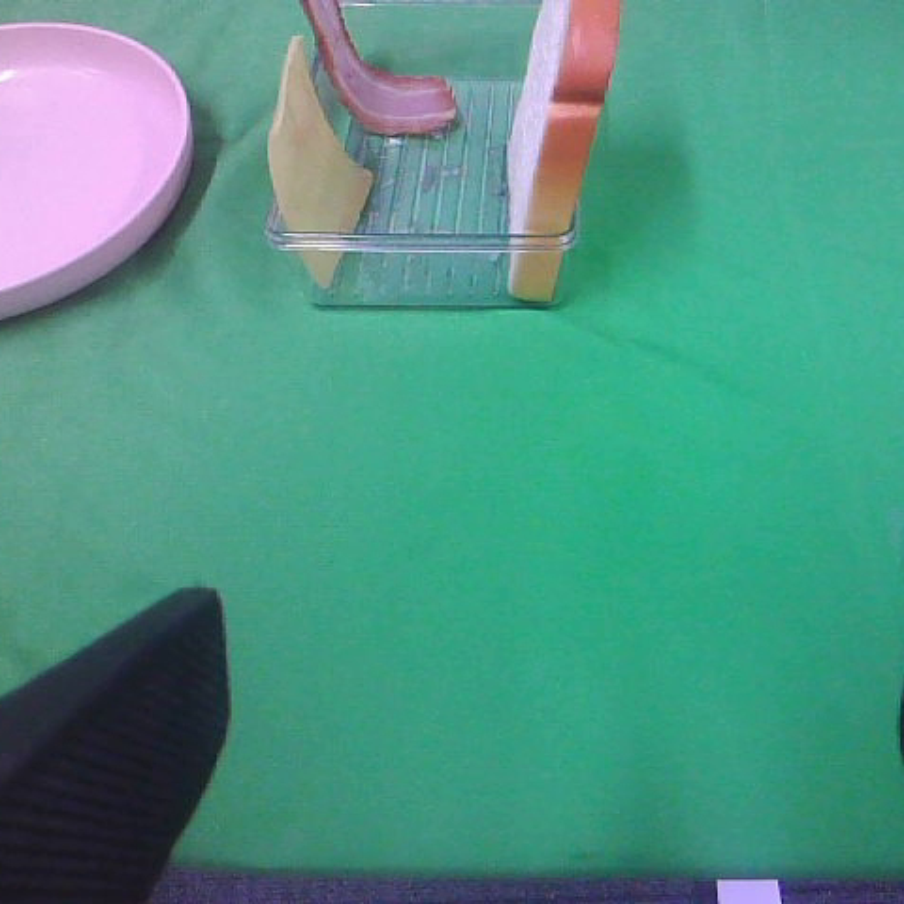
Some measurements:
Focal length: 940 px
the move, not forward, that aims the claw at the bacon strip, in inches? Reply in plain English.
I'd say 3.5 in left and 1.9 in up.

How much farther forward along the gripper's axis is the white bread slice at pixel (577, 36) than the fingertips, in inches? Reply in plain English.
It's 10.5 in.

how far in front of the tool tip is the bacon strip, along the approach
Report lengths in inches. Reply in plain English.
Roughly 17.0 in.

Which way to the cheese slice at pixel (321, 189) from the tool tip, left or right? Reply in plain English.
Left, judging by the image.

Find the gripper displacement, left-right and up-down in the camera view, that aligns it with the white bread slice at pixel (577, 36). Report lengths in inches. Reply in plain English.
Adjust 0.3 in right and 3.1 in up.

